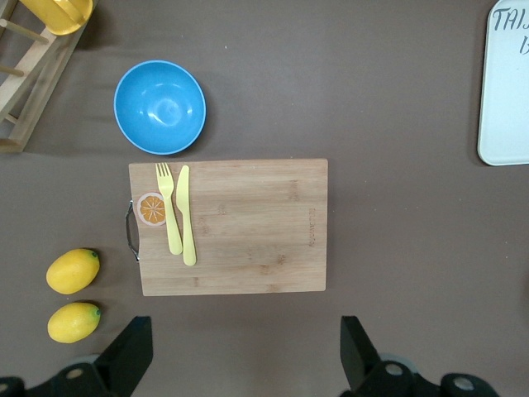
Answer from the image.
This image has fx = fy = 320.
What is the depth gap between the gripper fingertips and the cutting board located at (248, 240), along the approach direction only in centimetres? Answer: 39.4 centimeters
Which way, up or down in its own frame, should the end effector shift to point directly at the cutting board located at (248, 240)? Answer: down
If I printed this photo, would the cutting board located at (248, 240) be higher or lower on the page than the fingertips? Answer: higher
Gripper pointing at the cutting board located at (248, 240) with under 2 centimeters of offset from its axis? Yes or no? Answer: no
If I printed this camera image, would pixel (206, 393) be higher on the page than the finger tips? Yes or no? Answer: no
